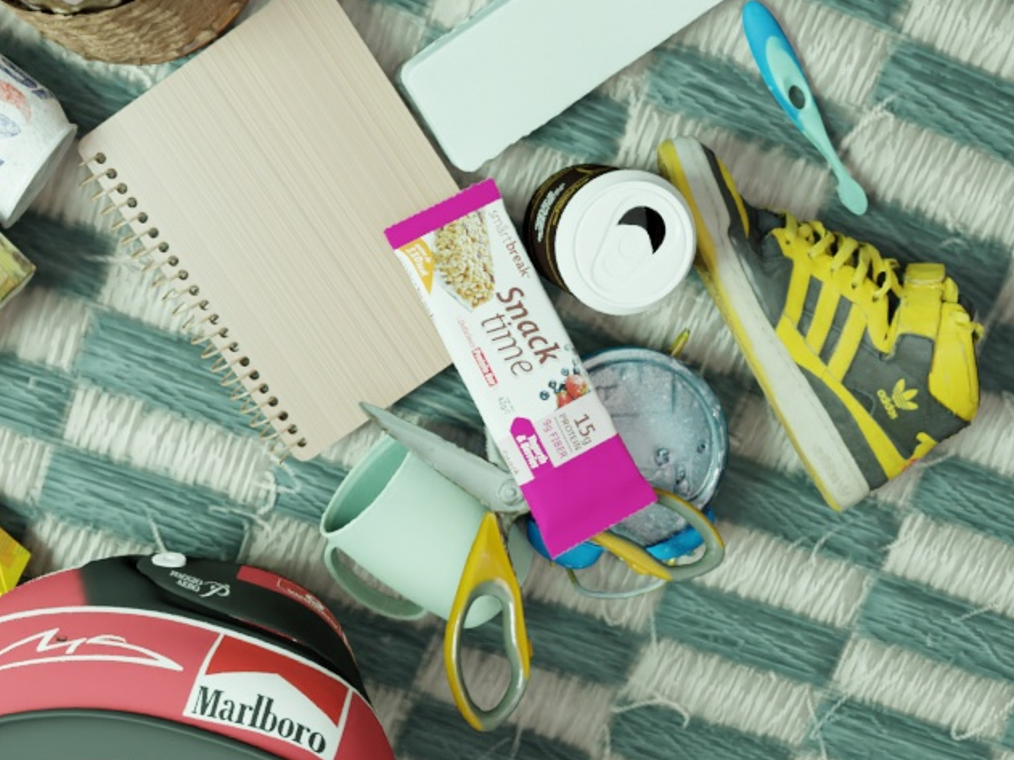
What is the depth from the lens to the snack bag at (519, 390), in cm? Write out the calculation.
Edges: (437, 205), (603, 532)
True size parallel to the image plane: about 19.6 cm
Apparent size = sqrt((603 - 437)^2 + (532 - 205)^2) = 367 px
Focal length: about 1470 px
Distance = focal length * true size / apparent size = 1470 * 19.6 / 367 = 78.5 cm
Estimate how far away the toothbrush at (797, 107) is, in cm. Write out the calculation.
Edges: (747, 1), (853, 213)
True size parallel to the image plane: about 13.4 cm
Apparent size = sqrt((853 - 747)^2 + (213 - 1)^2) = 237 px
Distance = focal length * true size / apparent size = 1470 * 13.4 / 237 = 83.1 cm
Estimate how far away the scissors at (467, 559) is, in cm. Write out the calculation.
Edges: (354, 467), (710, 571)
True size parallel to the image plane: about 20.3 cm
Apparent size = sqrt((710 - 354)^2 + (571 - 467)^2) = 371 px
Distance = focal length * true size / apparent size = 1470 * 20.3 / 371 = 80.4 cm
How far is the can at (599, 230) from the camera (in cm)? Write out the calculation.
Edges: (524, 239), (696, 239)
True size parallel to the image plane: about 9.1 cm
Apparent size = 696 - 524 = 172 px
Distance = focal length * true size / apparent size = 1470 * 9.1 / 172 = 77.8 cm
